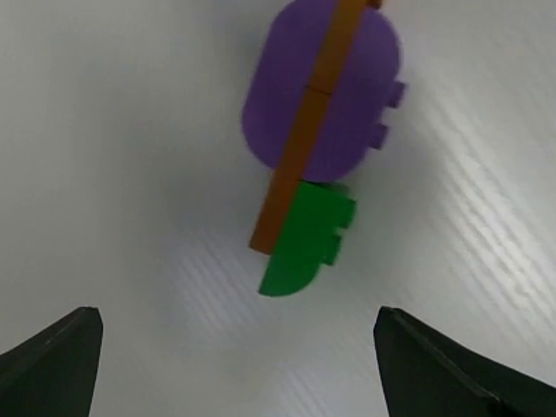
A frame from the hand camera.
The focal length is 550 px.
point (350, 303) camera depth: 238 mm.
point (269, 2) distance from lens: 224 mm.
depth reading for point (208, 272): 246 mm.
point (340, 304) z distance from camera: 239 mm.
